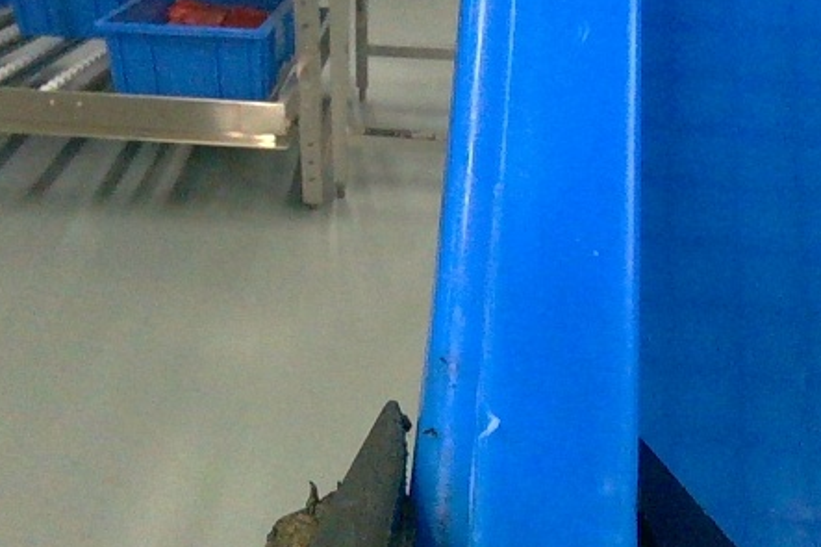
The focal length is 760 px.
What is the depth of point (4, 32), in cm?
201.3
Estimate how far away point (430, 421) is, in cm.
8.2
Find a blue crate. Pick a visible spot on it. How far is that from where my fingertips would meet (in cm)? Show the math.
Where the fingertips would meet: pixel (502, 433), depth ≈ 10.0 cm
Blue crate: pixel (156, 60), depth ≈ 157.8 cm
Forward = object depth − fingertip depth = 157.8 − 10.0 = 147.8 cm
Right of the fingertips ≈ -59.6 cm
Down from the fingertips ≈ -45.0 cm
Straight-line distance = √(forward² + right² + down²) = √(147.8² + (-59.6)² + (-45.0)²) = 165.6 cm
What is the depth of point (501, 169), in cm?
8.1
